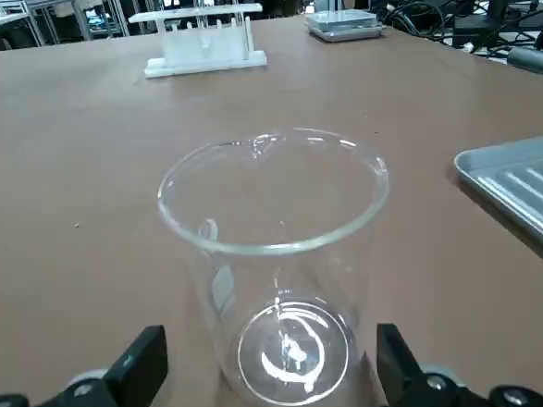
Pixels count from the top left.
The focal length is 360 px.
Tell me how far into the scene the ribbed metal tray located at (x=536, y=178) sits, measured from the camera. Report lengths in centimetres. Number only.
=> 28.6
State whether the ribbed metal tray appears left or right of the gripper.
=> right
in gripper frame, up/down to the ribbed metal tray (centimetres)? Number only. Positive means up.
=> +5.7
